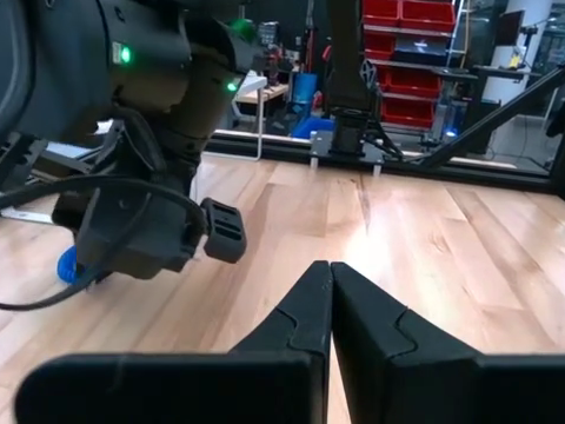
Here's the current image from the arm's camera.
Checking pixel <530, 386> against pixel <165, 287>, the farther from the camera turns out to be pixel <165, 287>.
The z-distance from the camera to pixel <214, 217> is 28.7 cm.
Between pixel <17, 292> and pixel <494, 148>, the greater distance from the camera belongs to pixel <494, 148>.
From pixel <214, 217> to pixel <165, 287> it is 7.9 cm.
